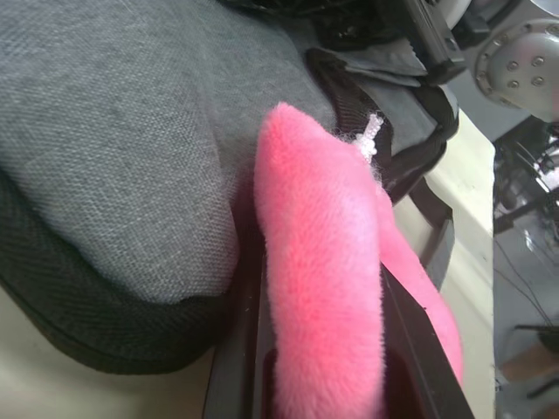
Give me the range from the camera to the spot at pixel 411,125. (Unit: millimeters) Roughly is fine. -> About 193 mm.
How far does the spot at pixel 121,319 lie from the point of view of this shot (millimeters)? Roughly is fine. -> About 61 mm.
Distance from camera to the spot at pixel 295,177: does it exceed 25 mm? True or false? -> True.
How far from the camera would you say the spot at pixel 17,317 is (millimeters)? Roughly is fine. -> About 68 mm.
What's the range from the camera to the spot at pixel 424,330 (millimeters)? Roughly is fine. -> About 62 mm.
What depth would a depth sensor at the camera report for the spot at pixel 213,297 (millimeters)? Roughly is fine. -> About 66 mm.
